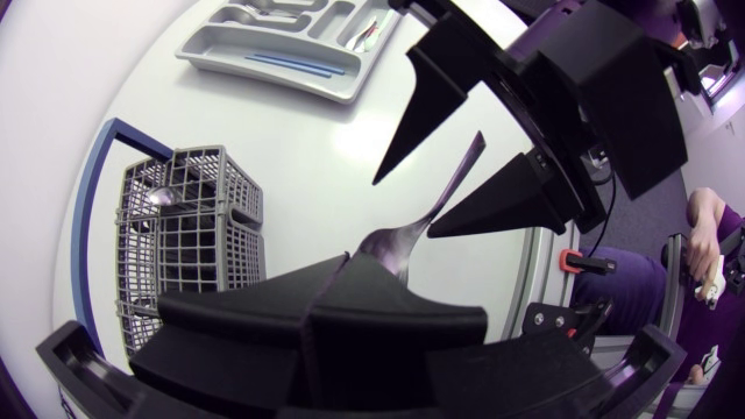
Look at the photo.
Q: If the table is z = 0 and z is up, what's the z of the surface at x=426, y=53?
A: Its height is 24.4 centimeters.
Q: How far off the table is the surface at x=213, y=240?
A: Its height is 11.4 centimeters.
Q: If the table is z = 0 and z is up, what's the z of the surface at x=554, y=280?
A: Its height is 3.7 centimeters.
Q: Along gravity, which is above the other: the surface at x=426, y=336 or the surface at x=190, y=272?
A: It's the surface at x=426, y=336.
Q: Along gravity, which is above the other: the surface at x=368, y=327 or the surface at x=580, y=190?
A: It's the surface at x=368, y=327.
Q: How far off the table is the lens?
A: It's 31.4 centimeters up.
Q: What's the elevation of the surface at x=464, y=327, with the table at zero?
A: Its height is 27.1 centimeters.
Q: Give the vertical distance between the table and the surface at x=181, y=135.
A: It's 0.0 centimeters up.
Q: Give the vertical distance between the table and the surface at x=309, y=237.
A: It's 0.0 centimeters up.
